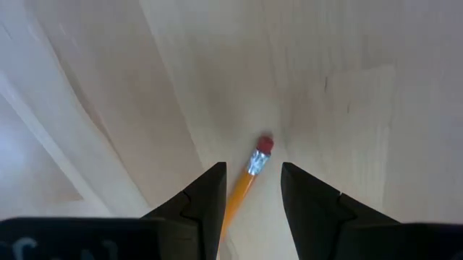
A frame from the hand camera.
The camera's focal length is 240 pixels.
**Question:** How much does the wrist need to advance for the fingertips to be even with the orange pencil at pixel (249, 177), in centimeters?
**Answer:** 1.4 centimeters

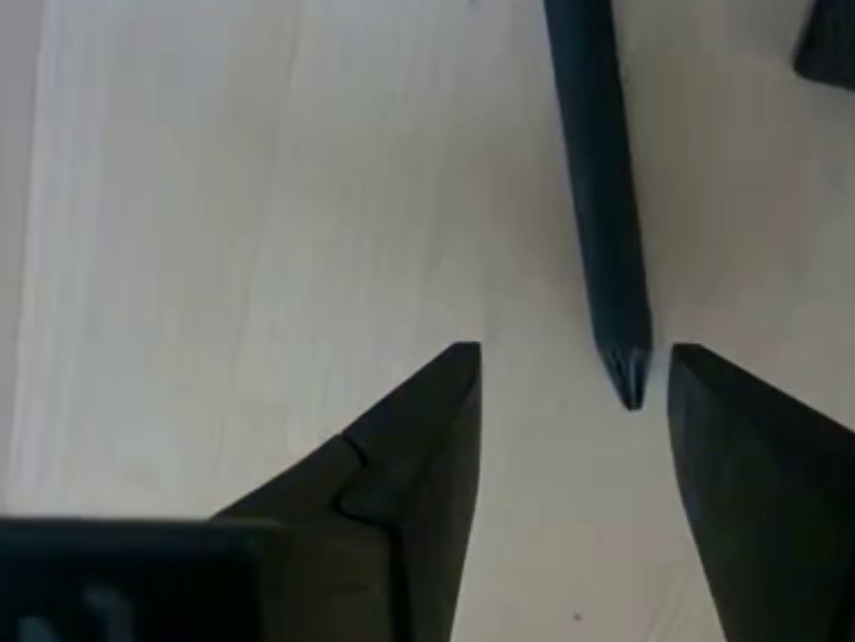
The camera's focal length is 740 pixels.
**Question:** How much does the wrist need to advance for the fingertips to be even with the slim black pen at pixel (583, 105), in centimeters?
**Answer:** 2.0 centimeters

